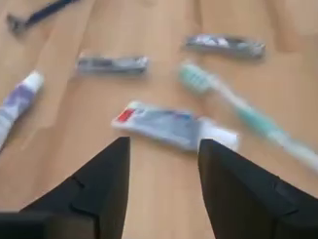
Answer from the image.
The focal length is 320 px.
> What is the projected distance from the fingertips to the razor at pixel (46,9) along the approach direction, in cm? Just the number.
32.8
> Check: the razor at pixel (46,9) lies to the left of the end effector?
yes
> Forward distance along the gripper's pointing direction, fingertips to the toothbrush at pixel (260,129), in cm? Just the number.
12.2
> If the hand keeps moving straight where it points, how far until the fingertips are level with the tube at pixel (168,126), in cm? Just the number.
12.9
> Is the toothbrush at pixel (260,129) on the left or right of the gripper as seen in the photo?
right
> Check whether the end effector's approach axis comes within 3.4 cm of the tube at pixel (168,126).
no
